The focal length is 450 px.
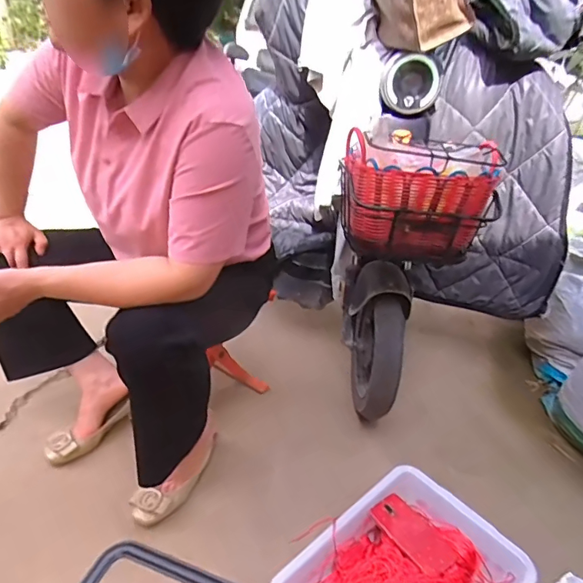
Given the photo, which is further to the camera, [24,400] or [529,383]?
[529,383]

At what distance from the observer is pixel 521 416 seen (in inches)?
50.87

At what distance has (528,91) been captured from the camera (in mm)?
1145

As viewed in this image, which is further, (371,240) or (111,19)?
(371,240)

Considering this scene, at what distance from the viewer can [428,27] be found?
942 mm

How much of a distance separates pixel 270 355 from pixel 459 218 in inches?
30.64

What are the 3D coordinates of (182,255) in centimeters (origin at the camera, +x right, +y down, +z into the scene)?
(-16.2, -5.3, 67.2)

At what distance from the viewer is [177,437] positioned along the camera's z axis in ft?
2.530

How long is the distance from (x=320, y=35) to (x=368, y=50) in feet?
0.407

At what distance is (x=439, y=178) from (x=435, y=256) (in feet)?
0.589

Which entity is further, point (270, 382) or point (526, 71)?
point (270, 382)

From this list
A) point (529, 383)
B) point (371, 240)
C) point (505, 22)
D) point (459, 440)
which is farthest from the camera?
point (529, 383)

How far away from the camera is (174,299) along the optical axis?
2.273 feet

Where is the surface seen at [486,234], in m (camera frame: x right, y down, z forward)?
(0.571, -0.168, 1.320)

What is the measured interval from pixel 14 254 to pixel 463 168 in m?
0.888

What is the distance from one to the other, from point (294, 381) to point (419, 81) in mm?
920

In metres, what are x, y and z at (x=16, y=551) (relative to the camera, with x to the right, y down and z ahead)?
(-0.519, 0.491, 0.851)

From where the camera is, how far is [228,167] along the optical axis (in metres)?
0.636

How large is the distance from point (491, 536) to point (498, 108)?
3.227 feet

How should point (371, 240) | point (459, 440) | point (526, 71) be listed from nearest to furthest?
1. point (371, 240)
2. point (526, 71)
3. point (459, 440)

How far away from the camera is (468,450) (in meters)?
1.268

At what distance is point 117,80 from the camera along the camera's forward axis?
696mm

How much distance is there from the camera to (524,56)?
41.97 inches
